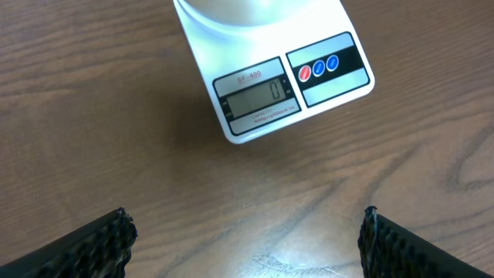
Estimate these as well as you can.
Input: Along the tool's pointing axis, how far past the tip is the white scale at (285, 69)? Answer in metres.
Output: 0.166 m
Input: how far sideways is the white scale from the tool tip
Answer in metres.
Output: 0.034 m right
Input: Robot, how far up or down in your own frame do you need to shift to line up with the white scale? Answer in metres.
Output: 0.029 m up
